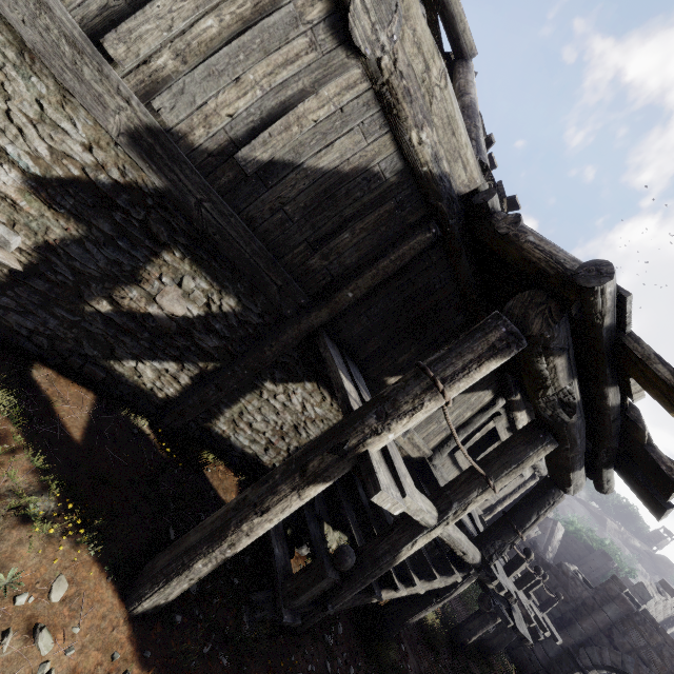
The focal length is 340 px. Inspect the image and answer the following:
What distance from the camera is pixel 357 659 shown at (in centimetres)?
536

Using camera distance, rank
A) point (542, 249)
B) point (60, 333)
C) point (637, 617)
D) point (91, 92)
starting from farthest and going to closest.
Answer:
point (637, 617) > point (60, 333) > point (542, 249) > point (91, 92)

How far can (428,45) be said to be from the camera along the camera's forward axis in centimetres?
366

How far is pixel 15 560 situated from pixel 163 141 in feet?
12.5

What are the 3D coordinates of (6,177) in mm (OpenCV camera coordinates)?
(-2958, -1430, 3020)

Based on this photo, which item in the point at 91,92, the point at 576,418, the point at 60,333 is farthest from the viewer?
the point at 576,418

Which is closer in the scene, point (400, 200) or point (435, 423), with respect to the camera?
point (400, 200)

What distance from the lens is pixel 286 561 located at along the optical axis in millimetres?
4898

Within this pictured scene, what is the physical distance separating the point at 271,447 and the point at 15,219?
4460 millimetres

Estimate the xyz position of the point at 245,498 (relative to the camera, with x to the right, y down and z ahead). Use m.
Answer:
(-0.87, 1.55, 3.22)

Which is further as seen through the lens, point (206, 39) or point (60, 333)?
point (60, 333)

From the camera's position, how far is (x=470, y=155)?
4.41 metres

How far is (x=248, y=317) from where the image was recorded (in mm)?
4527

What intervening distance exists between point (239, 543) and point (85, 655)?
134cm

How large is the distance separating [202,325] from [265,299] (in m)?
0.87

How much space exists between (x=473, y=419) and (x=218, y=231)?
656cm

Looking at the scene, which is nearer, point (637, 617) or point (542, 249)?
point (542, 249)

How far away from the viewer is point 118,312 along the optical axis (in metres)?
3.91

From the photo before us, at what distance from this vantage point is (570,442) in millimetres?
4453

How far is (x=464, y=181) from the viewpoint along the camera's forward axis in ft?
14.9

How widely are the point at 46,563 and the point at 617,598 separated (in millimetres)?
17787

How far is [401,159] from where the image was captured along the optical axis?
165 inches

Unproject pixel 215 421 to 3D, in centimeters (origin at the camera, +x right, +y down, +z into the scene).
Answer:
(-187, 130, 518)
